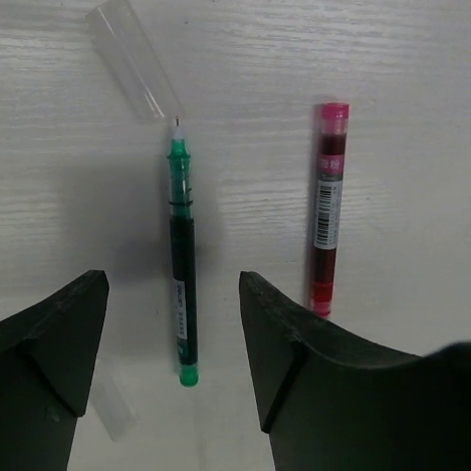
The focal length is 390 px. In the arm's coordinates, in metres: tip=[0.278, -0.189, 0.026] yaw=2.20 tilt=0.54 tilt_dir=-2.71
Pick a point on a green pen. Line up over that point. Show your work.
Green pen: at (182, 224)
Going straight down, the gripper lands at: (168, 263)
Error right in the picture ≈ 0.005 m
Error up in the picture ≈ 0.017 m
Picture right, in the arm's axes = (cos(yaw), sin(yaw)) = (cos(2.20), sin(2.20)) = (-0.589, 0.808)
Picture up, in the arm's axes = (-sin(yaw), cos(yaw)) = (-0.808, -0.589)
Move = error right * picture right + error up * picture up = 0.005 * (-0.589, 0.808) + 0.017 * (-0.808, -0.589) = (-0.017, -0.006) m
New position = tip + move = (0.278, -0.189) + (-0.017, -0.006) = (0.261, -0.195) m
Distance to move = sqrt((-0.017)^2 + (-0.006)^2) = 0.018 m
Lined up already (within 0.02 m)? 0.018 < 0.02, so yes
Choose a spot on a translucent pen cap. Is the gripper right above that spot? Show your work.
Translucent pen cap: at (122, 43)
Going straight down, the gripper lands at: (168, 263)
Error right in the picture ≈ -0.014 m
Error up in the picture ≈ 0.082 m
Picture right, in the arm's axes = (cos(yaw), sin(yaw)) = (cos(2.20), sin(2.20)) = (-0.589, 0.808)
Picture up, in the arm's axes = (-sin(yaw), cos(yaw)) = (-0.808, -0.589)
Move = error right * picture right + error up * picture up = -0.014 * (-0.589, 0.808) + 0.082 * (-0.808, -0.589) = (-0.058, -0.060) m
New position = tip + move = (0.278, -0.189) + (-0.058, -0.060) = (0.220, -0.249) m
Distance to move = sqrt((-0.058)^2 + (-0.060)^2) = 0.083 m
Lined up (within 0.02 m)? 0.083 >= 0.02, so no
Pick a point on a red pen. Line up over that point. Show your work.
Red pen: at (331, 140)
Going straight down, the gripper lands at: (168, 263)
Error right in the picture ≈ 0.063 m
Error up in the picture ≈ 0.048 m
Picture right, in the arm's axes = (cos(yaw), sin(yaw)) = (cos(2.20), sin(2.20)) = (-0.589, 0.808)
Picture up, in the arm's axes = (-sin(yaw), cos(yaw)) = (-0.808, -0.589)
Move = error right * picture right + error up * picture up = 0.063 * (-0.589, 0.808) + 0.048 * (-0.808, -0.589) = (-0.076, 0.023) m
New position = tip + move = (0.278, -0.189) + (-0.076, 0.023) = (0.202, -0.166) m
Distance to move = sqrt((-0.076)^2 + 0.023^2) = 0.079 m
Lined up already (within 0.02 m)? 0.079 >= 0.02, so no
